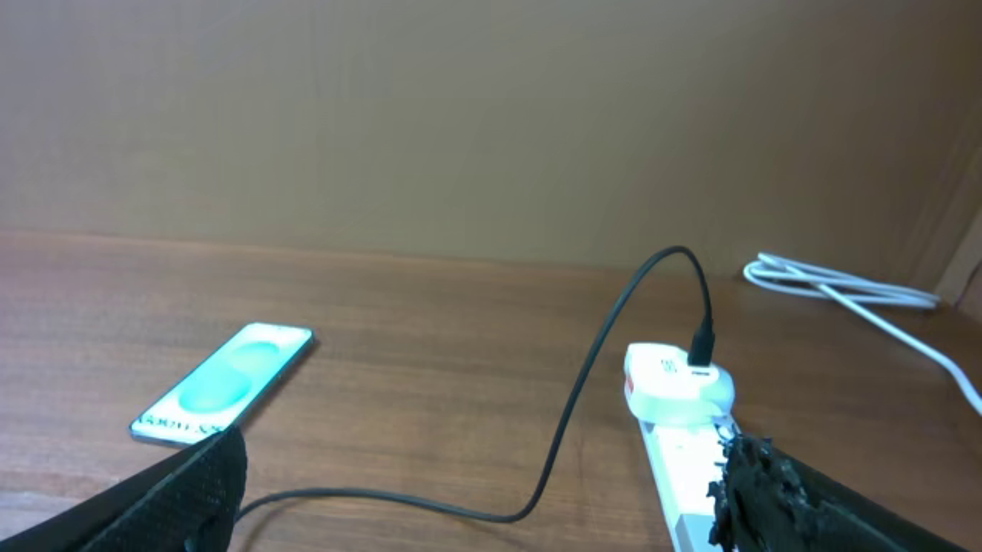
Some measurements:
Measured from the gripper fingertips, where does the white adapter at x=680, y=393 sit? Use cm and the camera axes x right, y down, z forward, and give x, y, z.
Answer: (13.0, 4.4, 23.6)
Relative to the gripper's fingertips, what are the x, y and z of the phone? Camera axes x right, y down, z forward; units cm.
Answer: (-20.1, 5.4, 27.4)
